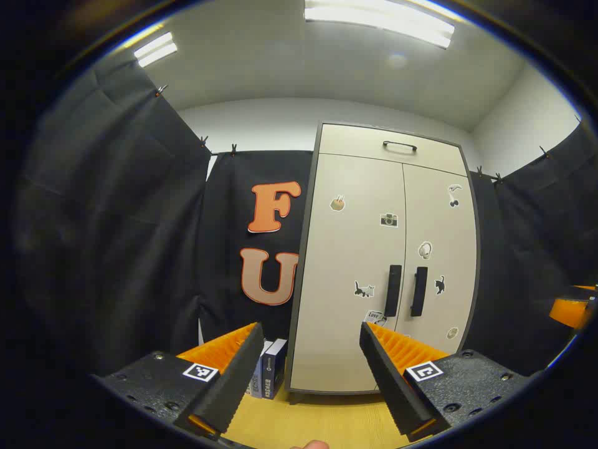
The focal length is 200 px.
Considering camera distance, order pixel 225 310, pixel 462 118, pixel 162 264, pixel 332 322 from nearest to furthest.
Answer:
1. pixel 332 322
2. pixel 162 264
3. pixel 225 310
4. pixel 462 118

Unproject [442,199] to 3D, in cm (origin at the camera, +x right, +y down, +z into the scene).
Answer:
(43.4, -8.8, 48.7)

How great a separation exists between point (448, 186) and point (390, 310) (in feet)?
1.534

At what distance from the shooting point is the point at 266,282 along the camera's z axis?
3.214 feet

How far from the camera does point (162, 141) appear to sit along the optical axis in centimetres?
63.8

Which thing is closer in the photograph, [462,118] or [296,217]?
[296,217]

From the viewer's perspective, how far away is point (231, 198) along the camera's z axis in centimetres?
111.2

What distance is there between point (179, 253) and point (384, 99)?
2388 mm

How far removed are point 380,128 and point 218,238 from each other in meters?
0.988

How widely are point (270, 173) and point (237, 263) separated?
1.989 ft

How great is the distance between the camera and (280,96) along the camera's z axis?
1.813m

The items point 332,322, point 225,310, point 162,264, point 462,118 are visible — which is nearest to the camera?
point 332,322

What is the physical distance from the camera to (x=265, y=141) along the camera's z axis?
170.5cm

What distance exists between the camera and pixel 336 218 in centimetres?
51.1

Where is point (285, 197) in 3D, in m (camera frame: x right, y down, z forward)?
(-0.073, -0.161, 1.060)

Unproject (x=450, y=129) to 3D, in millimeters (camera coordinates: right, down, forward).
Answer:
(1786, -1323, 1607)

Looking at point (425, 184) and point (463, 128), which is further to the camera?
point (463, 128)

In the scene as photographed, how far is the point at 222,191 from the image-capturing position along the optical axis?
1113 millimetres

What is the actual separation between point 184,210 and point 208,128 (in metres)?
1.461

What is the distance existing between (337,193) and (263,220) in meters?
0.596

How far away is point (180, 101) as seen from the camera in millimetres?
1715

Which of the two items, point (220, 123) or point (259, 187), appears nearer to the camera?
point (259, 187)

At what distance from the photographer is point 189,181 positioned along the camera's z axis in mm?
931
